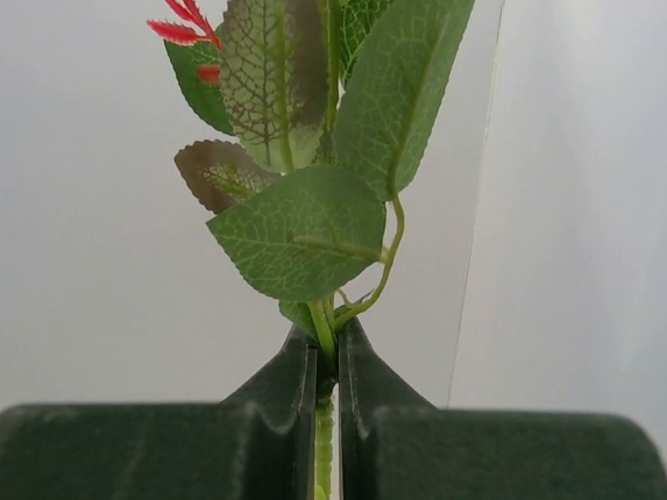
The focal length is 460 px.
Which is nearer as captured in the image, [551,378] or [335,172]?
[335,172]

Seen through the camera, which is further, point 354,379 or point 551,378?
point 551,378

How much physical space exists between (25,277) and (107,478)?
0.531 m

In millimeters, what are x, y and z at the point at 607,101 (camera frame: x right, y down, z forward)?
(235, -128, 394)

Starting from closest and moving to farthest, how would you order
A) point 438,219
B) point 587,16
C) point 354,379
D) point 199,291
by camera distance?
1. point 354,379
2. point 587,16
3. point 199,291
4. point 438,219

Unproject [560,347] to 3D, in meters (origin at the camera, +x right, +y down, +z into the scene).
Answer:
(0.219, 0.094, 0.436)

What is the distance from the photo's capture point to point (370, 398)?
0.080 metres

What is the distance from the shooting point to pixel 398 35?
8.8 centimetres

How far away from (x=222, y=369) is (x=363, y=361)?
0.469m

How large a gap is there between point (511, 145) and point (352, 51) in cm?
46.6

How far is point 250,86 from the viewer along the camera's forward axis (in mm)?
90

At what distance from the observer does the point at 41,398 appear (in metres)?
0.486

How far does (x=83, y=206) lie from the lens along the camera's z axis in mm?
471

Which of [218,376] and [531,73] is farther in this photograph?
[218,376]

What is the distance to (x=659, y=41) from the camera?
13.74 inches

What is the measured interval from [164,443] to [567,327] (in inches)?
18.23

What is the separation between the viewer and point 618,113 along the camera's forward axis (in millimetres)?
382

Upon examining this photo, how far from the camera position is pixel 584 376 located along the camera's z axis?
406mm

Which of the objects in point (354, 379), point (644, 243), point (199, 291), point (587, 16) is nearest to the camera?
point (354, 379)

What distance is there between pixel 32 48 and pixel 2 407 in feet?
1.212

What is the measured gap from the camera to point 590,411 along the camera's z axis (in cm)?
39.8

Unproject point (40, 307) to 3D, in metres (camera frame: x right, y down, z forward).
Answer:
(-0.307, 0.060, 0.474)

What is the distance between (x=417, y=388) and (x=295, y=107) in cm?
56.6
